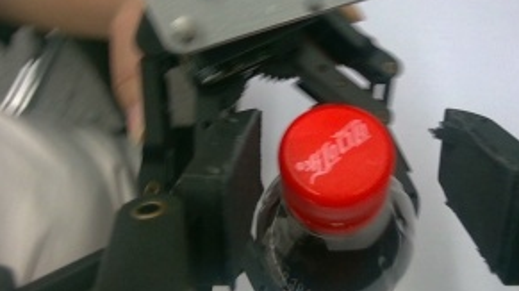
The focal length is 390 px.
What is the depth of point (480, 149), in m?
0.083
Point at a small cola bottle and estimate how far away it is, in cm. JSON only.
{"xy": [334, 227], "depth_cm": 10.2}
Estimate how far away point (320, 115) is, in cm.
10.5
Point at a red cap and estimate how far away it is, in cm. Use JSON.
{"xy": [337, 156], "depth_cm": 9.8}
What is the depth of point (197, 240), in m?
0.073
